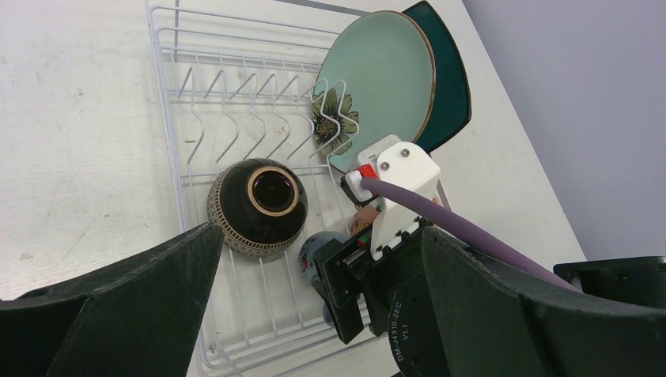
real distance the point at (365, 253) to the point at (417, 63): 234 millimetres
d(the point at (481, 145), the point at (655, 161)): 307 millimetres
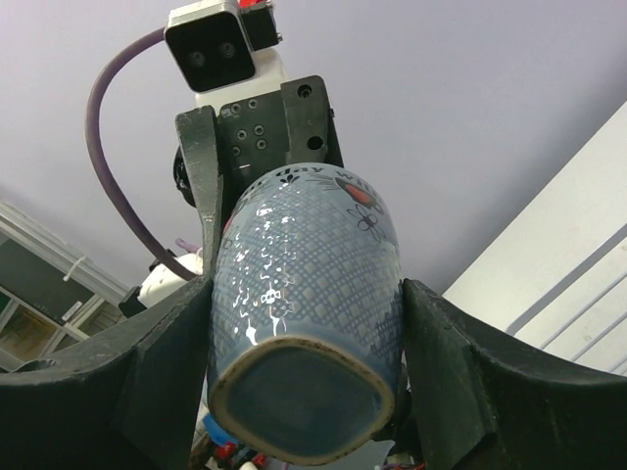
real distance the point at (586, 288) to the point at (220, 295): 510 millimetres
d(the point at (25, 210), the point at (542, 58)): 929 millimetres
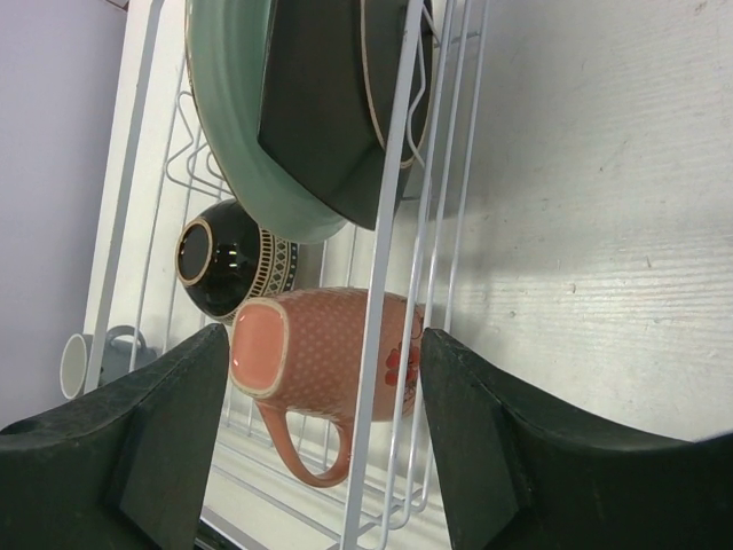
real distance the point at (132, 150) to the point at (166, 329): 220 millimetres
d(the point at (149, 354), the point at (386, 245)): 432 millimetres
